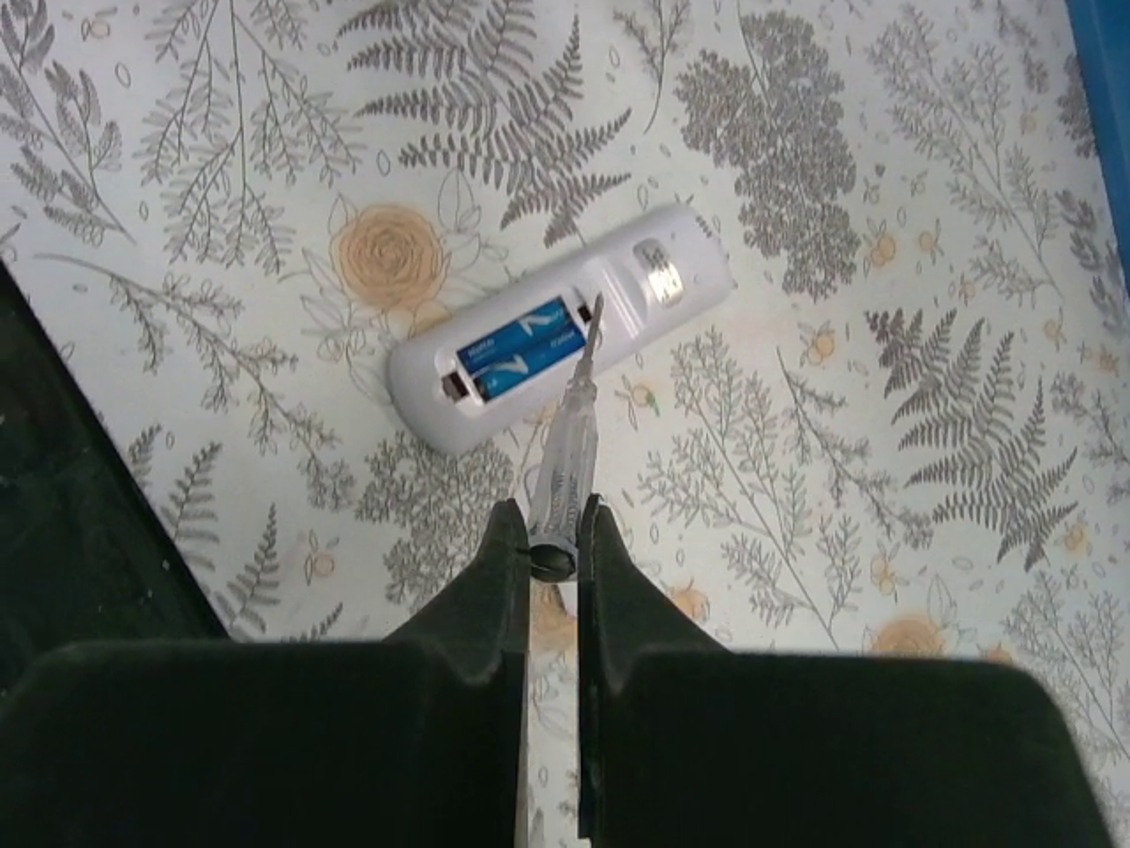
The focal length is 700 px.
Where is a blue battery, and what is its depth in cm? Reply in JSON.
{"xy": [548, 318], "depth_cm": 25.6}
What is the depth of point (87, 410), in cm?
23.4
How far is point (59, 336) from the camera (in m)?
0.229
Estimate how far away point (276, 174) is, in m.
0.250
